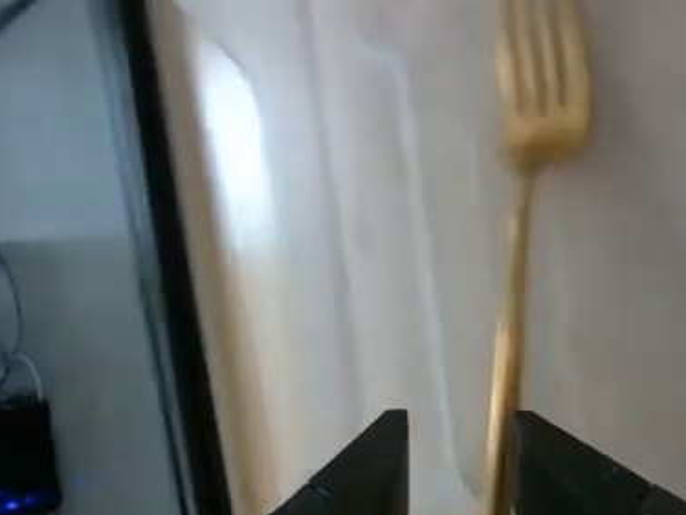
**Question:** Along the approach vector, what's the offset from the TCP to the gold fork? A rough figure will do.
**Answer:** About 0.09 m, forward only.

**Question:** What planar move lines the claw up with the gold fork, no forward motion? A rough figure will do.
**Answer:** 0.03 m right and 0.07 m up to line up with the gold fork.

